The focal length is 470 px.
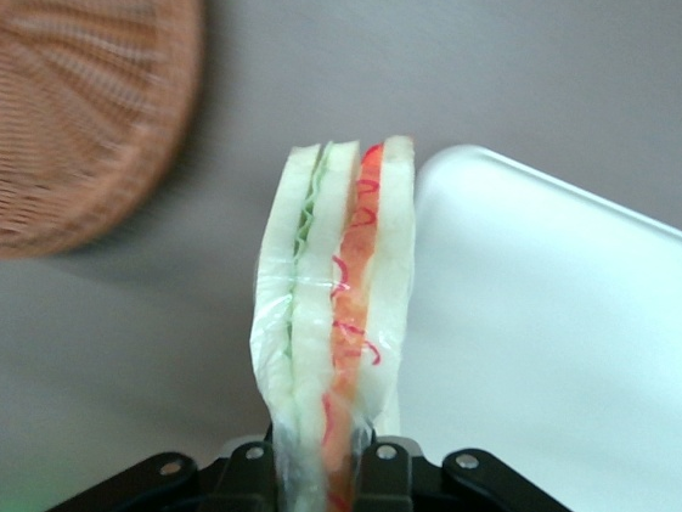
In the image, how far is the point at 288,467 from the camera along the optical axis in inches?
4.60

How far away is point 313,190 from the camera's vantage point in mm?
159

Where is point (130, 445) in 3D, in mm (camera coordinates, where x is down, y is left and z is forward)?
(163, 180, 409)

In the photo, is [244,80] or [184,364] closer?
[244,80]

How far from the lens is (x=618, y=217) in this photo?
30.5 centimetres

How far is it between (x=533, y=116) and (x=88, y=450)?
1.460ft

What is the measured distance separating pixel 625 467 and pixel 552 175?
24.8 centimetres

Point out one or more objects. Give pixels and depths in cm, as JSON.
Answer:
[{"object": "sandwich", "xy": [331, 331], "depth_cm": 12.9}]

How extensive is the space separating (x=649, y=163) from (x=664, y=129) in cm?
2.2

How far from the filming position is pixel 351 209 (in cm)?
15.3

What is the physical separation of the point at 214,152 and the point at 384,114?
0.117 m

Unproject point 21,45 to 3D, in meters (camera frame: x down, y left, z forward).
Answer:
(-0.130, 0.198, 0.303)

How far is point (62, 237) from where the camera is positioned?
29.3 cm

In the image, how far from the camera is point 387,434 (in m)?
0.136

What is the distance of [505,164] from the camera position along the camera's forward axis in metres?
0.304

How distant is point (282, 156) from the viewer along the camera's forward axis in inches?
12.58

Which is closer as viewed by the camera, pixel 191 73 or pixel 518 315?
pixel 191 73
